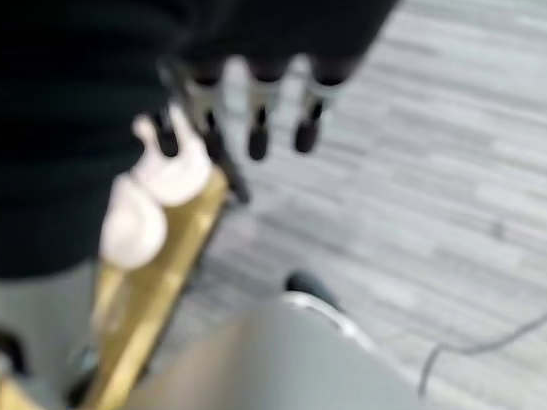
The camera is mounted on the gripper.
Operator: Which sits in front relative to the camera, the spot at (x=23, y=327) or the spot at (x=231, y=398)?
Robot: the spot at (x=23, y=327)
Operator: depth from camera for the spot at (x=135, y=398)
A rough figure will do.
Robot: 128 mm
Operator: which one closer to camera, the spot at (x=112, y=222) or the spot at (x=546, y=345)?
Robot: the spot at (x=112, y=222)
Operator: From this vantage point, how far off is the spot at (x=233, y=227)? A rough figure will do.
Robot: 657 mm
